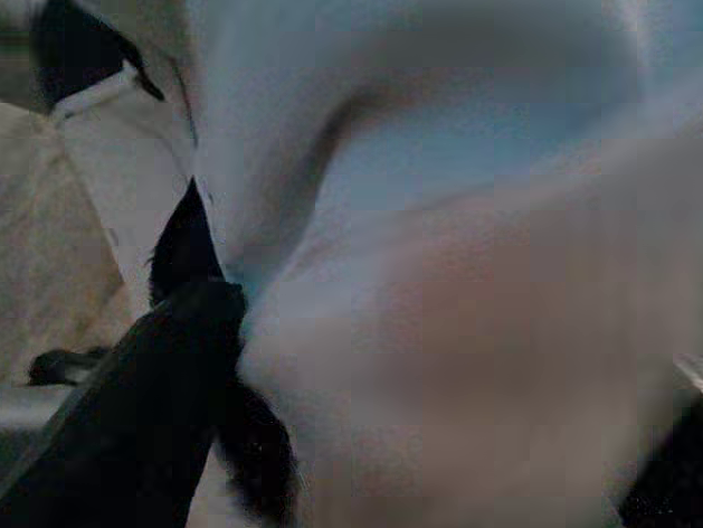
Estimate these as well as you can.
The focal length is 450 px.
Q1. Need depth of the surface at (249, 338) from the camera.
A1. about 7.7 centimetres

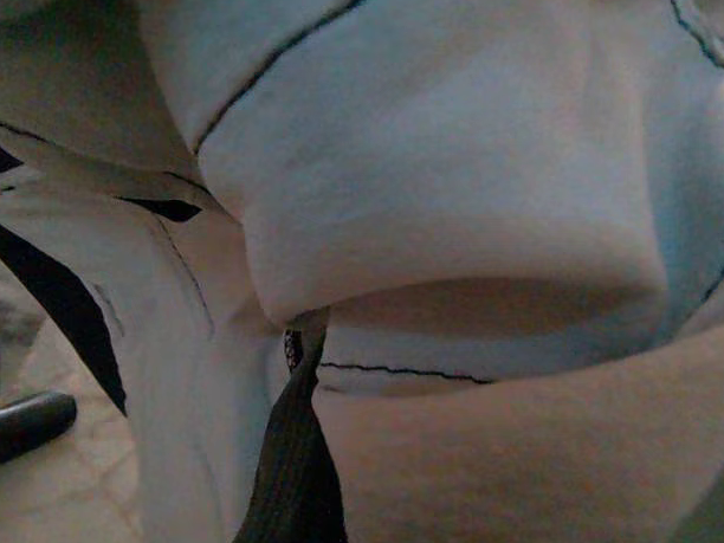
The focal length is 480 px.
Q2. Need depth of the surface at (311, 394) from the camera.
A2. about 6.3 centimetres

